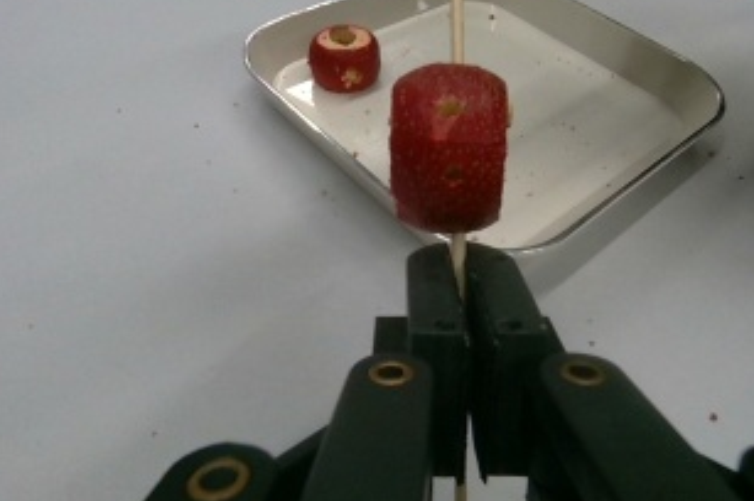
the bumpy red fruit chunk seen at 448,106 span across: 17 millimetres
